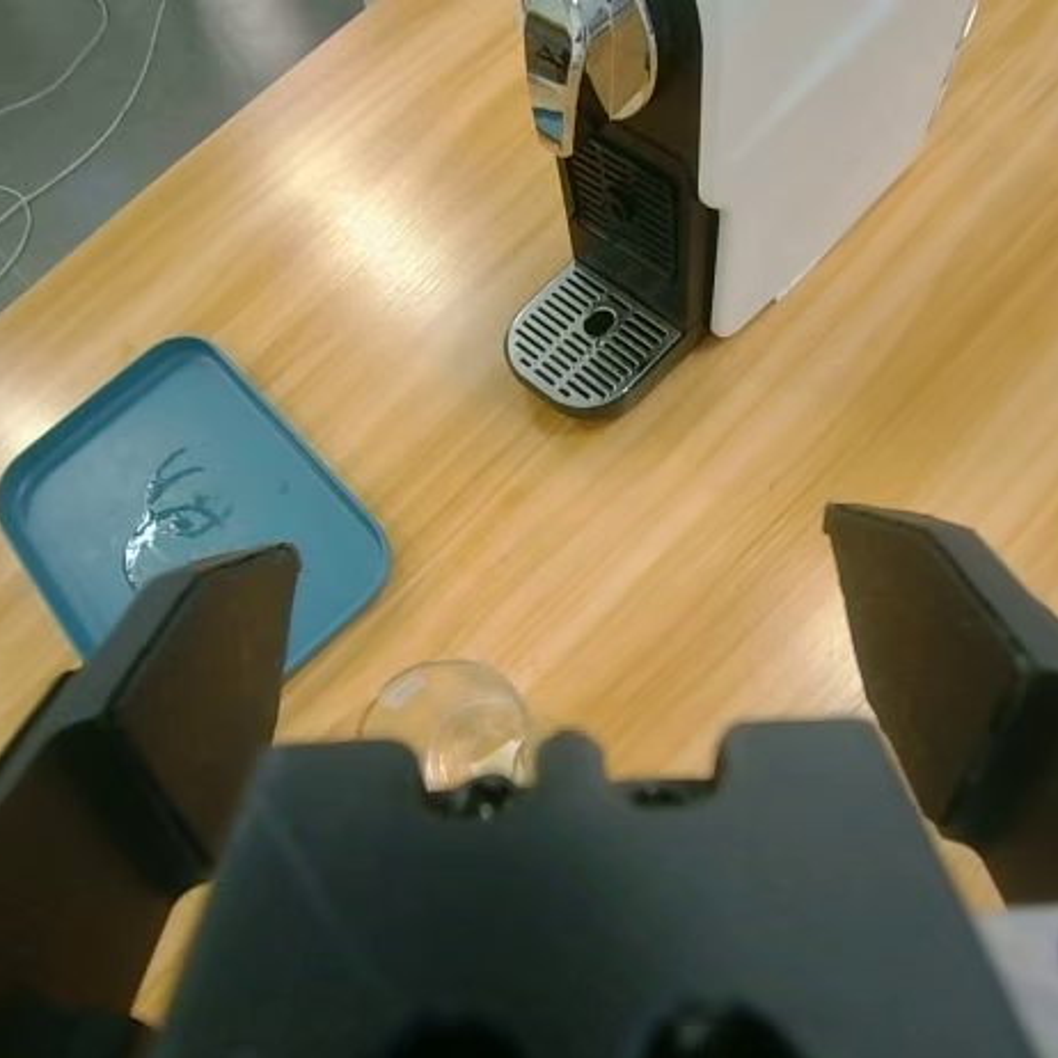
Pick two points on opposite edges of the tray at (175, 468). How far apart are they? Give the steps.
True span ≈ 17.0 cm
Opposite edges: (71, 639), (297, 438)
Span in the image = √((297 - 71)² + (639 - 438)²) = 302 px
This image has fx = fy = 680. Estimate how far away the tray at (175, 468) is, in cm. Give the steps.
Depth = focal length · true span / span in the image = 680 · 17.0 / 302 = 38.3 cm
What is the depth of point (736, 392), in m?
0.379
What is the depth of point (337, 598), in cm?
37.5
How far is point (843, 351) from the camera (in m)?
0.377
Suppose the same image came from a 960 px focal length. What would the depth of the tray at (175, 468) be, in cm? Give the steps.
Depth = focal length · true span / span in the image = 960 · 17.0 / 302 = 54.0 cm
